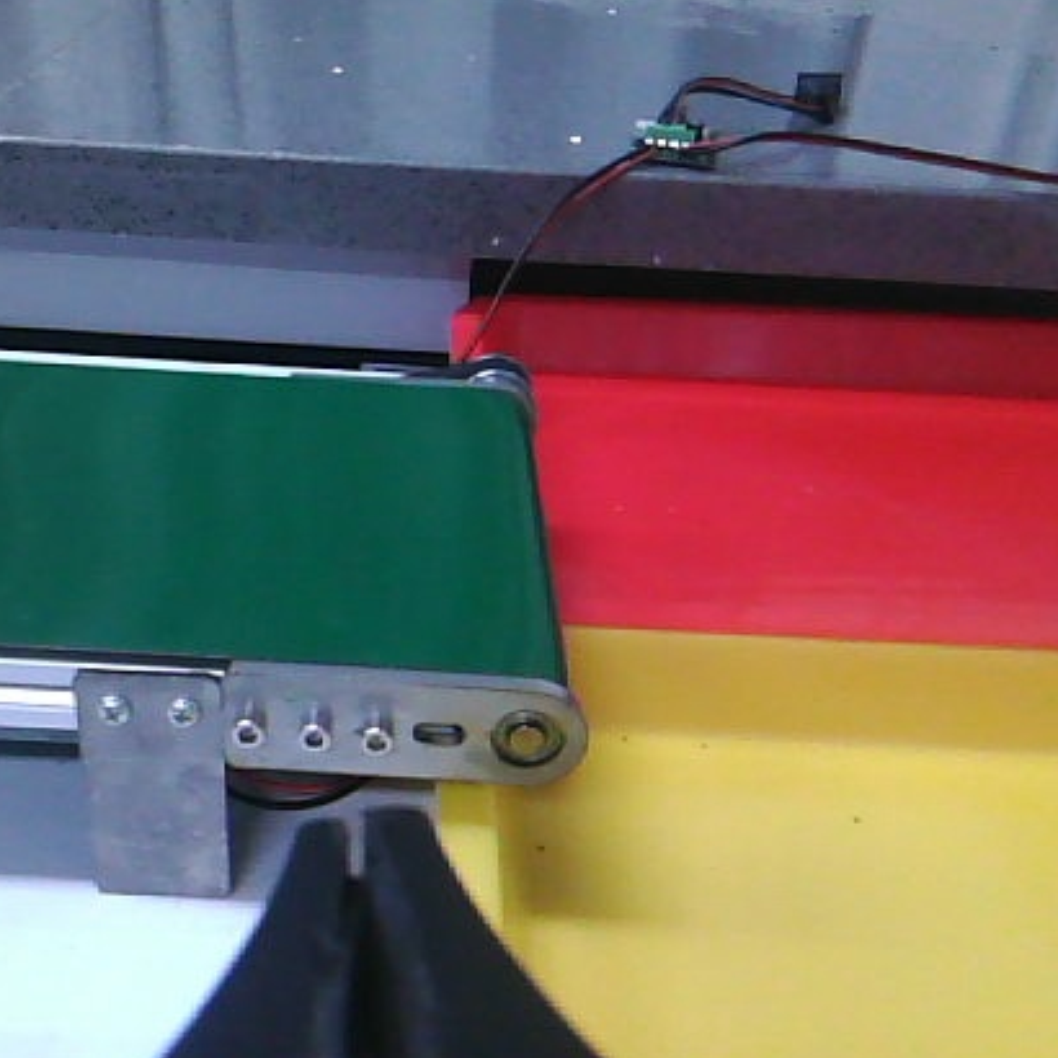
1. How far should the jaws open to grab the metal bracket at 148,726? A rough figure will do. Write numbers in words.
Thirty-three millimetres.
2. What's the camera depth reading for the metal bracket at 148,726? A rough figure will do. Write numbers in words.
Two hundred ninety-one millimetres.
